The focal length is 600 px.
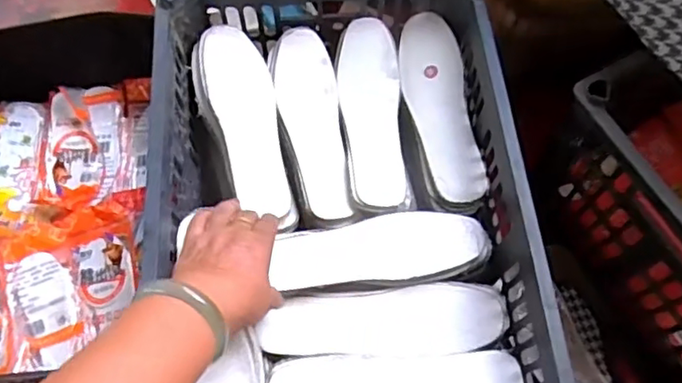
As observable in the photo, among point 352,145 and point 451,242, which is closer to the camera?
point 451,242

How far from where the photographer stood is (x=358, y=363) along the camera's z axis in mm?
558

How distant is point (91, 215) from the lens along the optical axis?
2.514 feet

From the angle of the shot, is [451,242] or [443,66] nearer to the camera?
[451,242]

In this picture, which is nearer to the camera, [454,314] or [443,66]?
[454,314]

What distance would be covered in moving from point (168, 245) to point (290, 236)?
11.6 centimetres

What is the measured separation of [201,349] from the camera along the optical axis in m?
0.413

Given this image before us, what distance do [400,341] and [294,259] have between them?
13.0 centimetres

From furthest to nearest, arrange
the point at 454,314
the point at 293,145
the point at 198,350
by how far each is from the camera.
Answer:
the point at 293,145 → the point at 454,314 → the point at 198,350

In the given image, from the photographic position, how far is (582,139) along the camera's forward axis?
2.149 feet

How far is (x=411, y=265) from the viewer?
593mm

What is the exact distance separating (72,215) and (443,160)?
472 millimetres

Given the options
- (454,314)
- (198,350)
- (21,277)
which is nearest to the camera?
(198,350)

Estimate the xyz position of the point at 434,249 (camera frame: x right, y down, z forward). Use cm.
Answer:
(9.2, 5.7, 59.5)

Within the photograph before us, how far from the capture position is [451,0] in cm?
66.5

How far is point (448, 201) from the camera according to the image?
624 mm

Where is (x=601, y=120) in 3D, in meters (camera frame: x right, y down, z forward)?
(0.253, -0.069, 0.584)

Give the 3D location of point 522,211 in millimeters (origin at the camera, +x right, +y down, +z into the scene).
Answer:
(164, 18, 545)

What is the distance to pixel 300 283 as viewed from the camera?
0.583 meters

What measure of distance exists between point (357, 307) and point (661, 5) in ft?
1.335

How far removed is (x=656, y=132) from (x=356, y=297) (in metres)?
0.500

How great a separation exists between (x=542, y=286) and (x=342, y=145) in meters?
0.257

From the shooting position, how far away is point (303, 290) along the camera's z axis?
1.926 ft
